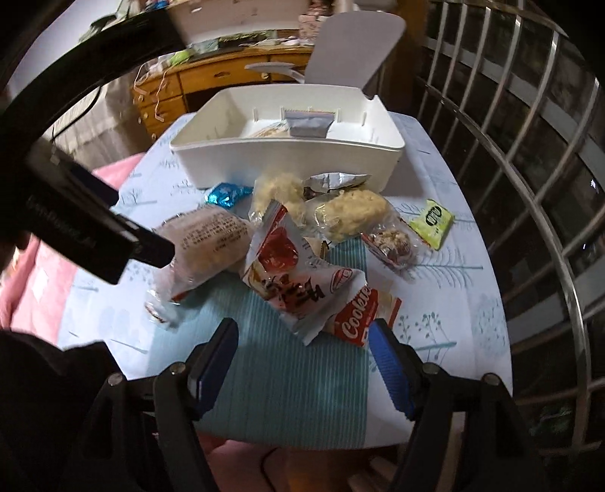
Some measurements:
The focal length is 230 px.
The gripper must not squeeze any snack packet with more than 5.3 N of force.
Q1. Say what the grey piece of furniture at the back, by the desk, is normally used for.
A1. It is a chair, normally used for sitting on.

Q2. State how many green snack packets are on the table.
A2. There is one green packet on the table.

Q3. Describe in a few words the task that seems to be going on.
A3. Sorting packaged snacks into a bin.

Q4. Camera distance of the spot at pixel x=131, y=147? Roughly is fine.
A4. About 106 centimeters

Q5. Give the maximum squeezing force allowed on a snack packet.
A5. The maximum squeezing force allowed is 5.3 N.

